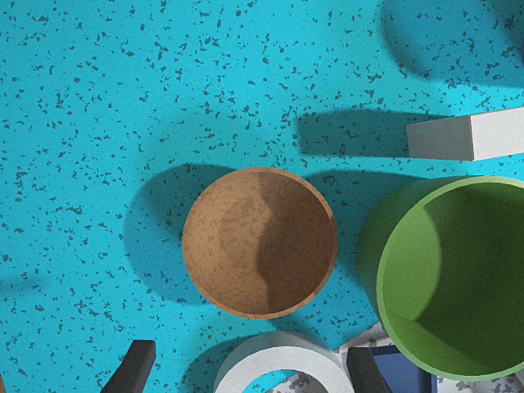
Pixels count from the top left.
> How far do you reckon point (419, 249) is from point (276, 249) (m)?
around 0.111 m
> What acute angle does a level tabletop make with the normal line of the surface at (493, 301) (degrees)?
around 9°
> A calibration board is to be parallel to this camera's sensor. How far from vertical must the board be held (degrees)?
around 82°
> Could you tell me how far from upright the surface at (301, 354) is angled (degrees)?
around 90°
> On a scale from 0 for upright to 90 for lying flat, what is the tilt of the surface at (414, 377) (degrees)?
around 90°
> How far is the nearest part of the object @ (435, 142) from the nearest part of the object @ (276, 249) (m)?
around 0.077 m
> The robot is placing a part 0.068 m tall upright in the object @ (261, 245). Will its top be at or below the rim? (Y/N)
N
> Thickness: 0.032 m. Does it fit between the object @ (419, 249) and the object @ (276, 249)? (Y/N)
N
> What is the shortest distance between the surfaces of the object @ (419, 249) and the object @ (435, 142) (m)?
around 0.011 m
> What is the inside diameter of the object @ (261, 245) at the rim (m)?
around 0.098 m
